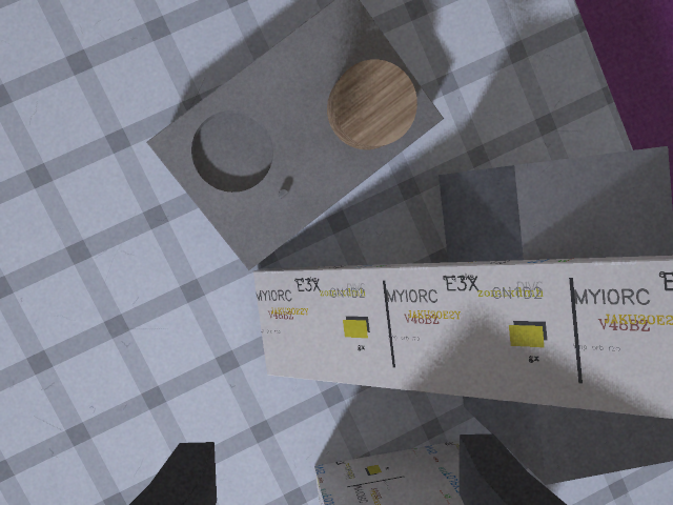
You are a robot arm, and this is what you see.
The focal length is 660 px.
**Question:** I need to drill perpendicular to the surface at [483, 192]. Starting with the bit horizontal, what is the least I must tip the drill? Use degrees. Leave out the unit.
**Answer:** 0

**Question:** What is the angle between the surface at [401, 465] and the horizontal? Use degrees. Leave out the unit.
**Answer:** 90

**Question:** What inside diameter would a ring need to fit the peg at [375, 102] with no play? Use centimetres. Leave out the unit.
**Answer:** 3.7

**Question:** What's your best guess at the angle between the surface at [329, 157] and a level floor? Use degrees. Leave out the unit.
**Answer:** 0

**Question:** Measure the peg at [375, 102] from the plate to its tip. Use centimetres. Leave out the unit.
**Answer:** 2.3

